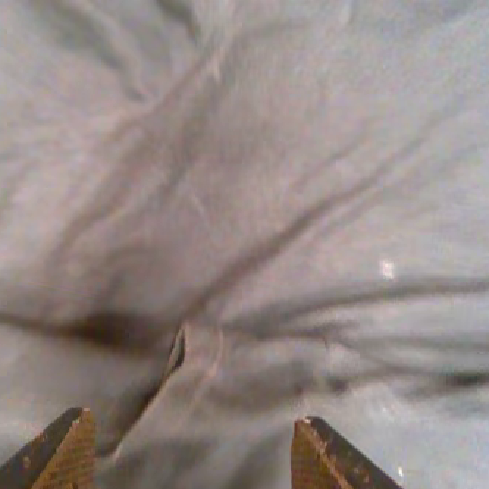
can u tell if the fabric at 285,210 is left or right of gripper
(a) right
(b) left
(a)
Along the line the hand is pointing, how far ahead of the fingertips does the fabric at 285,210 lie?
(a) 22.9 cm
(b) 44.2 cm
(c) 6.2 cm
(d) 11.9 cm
(d)
